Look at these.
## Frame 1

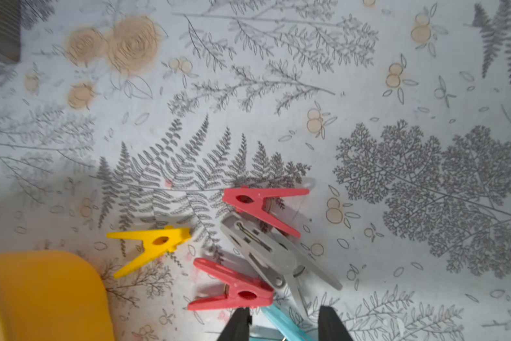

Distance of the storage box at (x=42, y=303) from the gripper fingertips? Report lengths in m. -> about 0.125 metres
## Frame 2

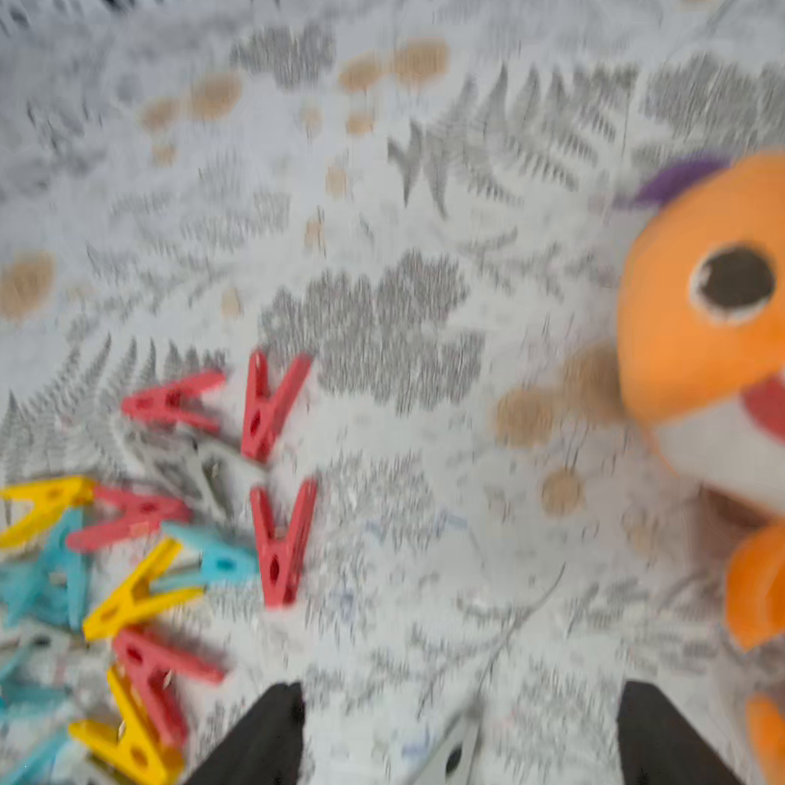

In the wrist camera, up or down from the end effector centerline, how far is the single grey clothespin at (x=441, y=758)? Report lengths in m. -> down: 0.117 metres
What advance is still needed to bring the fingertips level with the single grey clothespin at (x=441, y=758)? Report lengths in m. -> about 0.064 metres
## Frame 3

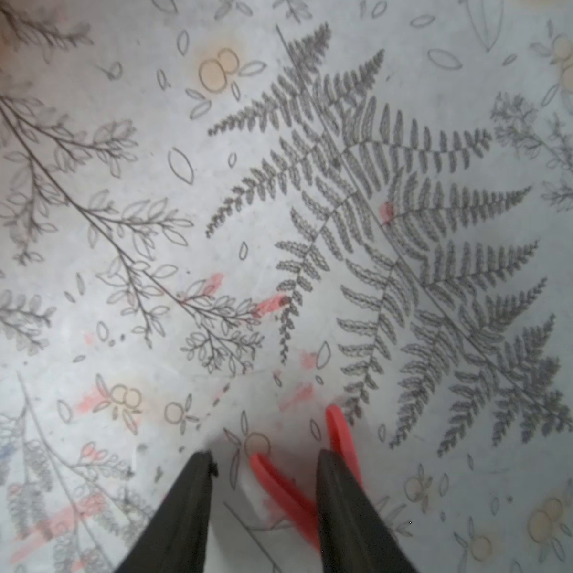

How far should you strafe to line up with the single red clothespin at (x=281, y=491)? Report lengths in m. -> right: 0.005 metres
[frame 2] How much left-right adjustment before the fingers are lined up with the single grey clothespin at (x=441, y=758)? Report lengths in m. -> left: 0.009 metres
